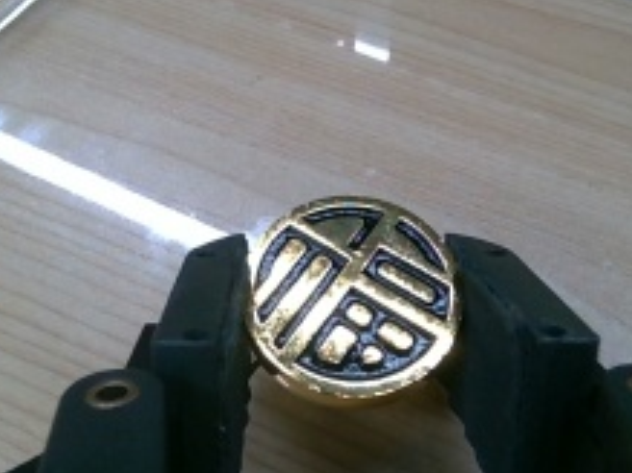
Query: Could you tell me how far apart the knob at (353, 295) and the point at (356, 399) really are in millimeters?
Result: about 14 millimeters
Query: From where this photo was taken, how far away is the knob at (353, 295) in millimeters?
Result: about 87 millimeters
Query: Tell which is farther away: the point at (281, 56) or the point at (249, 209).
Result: the point at (281, 56)
